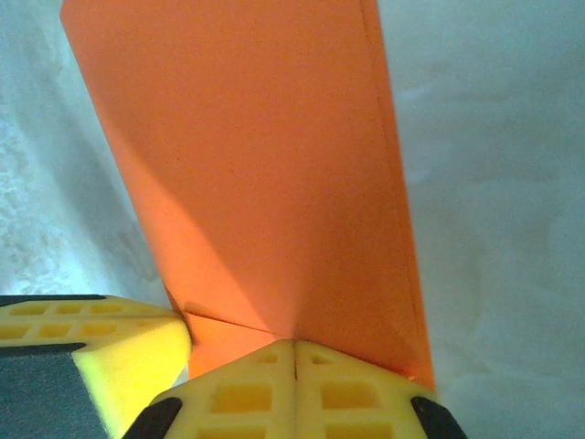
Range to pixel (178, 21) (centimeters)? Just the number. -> 8.1
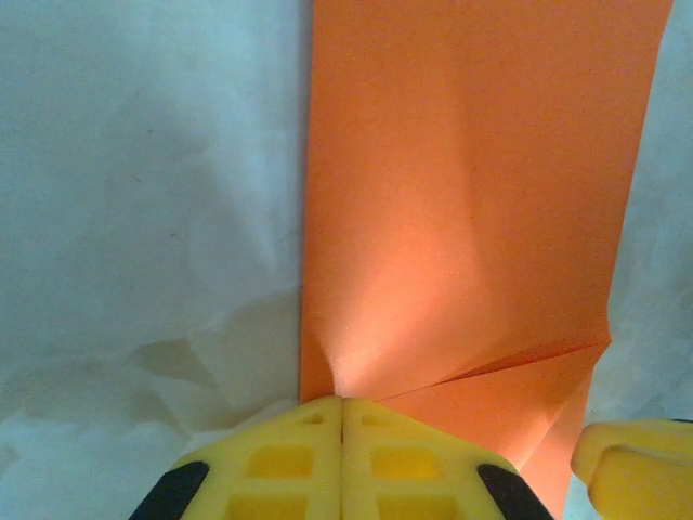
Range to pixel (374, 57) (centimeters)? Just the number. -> 7.8
